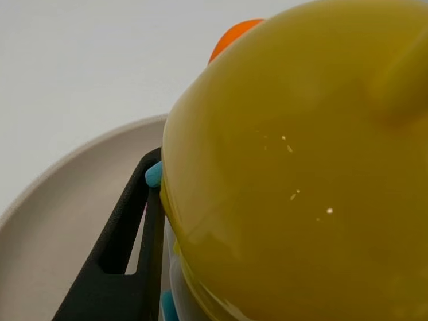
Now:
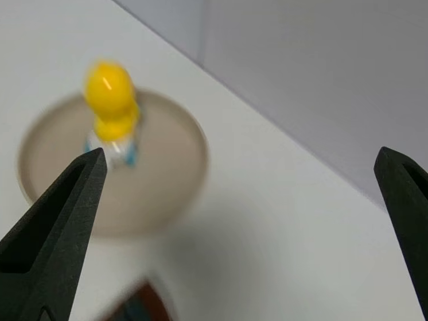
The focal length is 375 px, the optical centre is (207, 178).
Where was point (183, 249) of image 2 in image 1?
out of view
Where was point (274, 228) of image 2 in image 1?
out of view
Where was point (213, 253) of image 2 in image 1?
out of view
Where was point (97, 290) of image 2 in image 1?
out of view
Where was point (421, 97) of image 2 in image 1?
out of view
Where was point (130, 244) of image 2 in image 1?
out of view
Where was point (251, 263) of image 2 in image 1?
out of view
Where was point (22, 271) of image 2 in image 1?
on the gripper
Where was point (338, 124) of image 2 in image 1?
out of view
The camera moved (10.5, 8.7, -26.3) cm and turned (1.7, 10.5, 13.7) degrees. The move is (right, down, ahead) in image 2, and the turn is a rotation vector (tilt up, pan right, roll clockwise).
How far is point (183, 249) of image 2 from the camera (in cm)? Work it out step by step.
Match in image 1: out of view, so can't triangulate
Depth by eye ≈ 40.5 cm
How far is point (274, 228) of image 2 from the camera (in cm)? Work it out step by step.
Match in image 1: out of view, so can't triangulate
Depth by eye ≈ 44.1 cm
